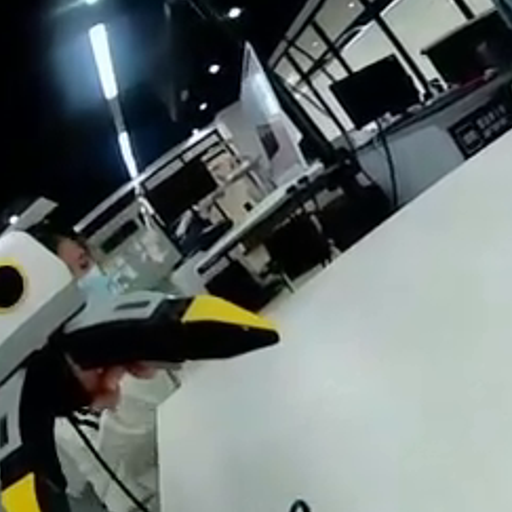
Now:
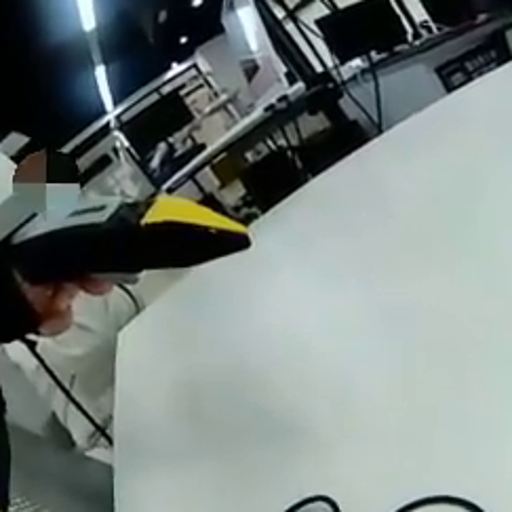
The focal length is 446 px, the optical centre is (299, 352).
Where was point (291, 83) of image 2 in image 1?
[310, 162]
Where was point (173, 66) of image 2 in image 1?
[195, 132]
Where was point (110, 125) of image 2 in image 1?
[135, 191]
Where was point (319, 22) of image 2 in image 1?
[332, 87]
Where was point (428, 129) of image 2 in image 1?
[437, 207]
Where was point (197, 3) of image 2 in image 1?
[214, 69]
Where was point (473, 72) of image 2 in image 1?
[484, 130]
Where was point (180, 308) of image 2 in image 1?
[217, 384]
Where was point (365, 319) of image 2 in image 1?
[382, 402]
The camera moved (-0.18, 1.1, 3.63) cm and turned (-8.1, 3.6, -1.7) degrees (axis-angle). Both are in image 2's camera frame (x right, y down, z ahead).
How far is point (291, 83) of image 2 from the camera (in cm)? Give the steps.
Match in image 1: (310, 162)
Lens distortion: too large to triangulate
Depth by eye: about 58.6 cm
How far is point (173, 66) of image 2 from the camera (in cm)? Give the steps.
Match in image 1: (195, 132)
Lens distortion: too large to triangulate
Depth by eye: about 390.7 cm
